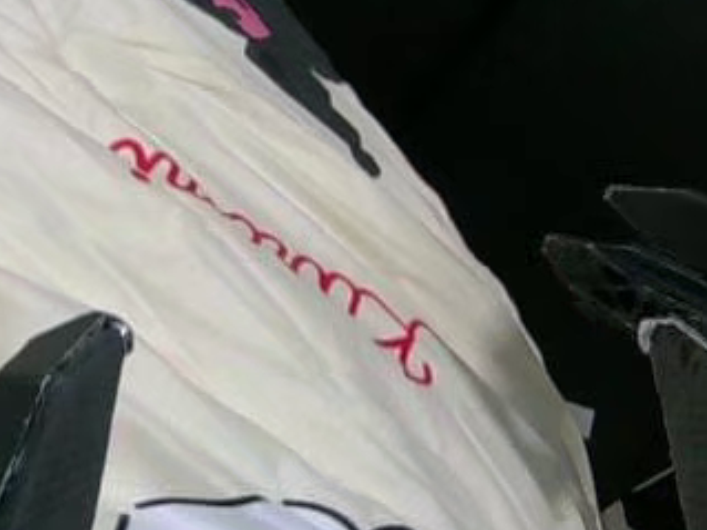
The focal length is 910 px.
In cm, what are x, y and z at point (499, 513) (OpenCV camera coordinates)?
(5.0, 8.4, 31.9)

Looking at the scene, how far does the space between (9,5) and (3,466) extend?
28.8cm

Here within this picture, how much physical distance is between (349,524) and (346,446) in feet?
0.09

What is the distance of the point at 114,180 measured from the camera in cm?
28.8

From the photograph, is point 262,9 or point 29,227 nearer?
point 29,227

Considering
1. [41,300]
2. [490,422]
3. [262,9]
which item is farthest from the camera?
[262,9]

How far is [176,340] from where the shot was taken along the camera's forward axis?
0.26 metres

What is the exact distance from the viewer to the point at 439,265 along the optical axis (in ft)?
1.34

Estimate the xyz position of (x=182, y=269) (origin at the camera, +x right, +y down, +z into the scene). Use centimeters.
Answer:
(-5.3, 0.1, 28.1)

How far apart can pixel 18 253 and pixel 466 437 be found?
17.2cm

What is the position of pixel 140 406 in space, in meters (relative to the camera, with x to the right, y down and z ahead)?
(-0.054, 0.035, 0.230)

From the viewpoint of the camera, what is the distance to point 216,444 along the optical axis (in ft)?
0.78

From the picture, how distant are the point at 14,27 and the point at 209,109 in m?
0.08

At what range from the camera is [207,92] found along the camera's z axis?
1.233 ft

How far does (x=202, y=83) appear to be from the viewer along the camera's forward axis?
37.7 cm

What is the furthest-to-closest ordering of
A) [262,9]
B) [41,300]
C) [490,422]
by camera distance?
1. [262,9]
2. [490,422]
3. [41,300]

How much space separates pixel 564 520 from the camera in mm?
356

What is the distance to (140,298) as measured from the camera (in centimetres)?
26.0

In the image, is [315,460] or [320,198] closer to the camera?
[315,460]

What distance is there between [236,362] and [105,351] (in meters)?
0.16

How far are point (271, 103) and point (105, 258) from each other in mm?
161

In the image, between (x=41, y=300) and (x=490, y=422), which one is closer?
(x=41, y=300)

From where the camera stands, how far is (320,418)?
27.5cm
